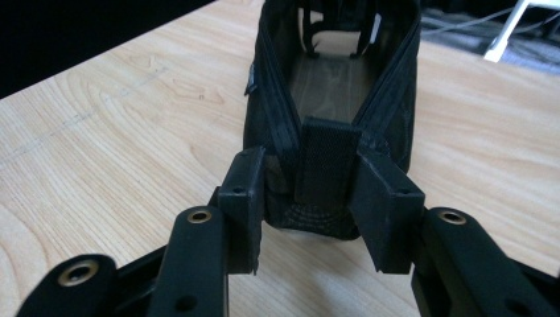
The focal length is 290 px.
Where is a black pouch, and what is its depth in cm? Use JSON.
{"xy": [332, 105], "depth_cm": 22.8}
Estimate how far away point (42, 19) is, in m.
0.433
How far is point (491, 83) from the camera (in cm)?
24.7
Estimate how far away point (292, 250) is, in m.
0.151
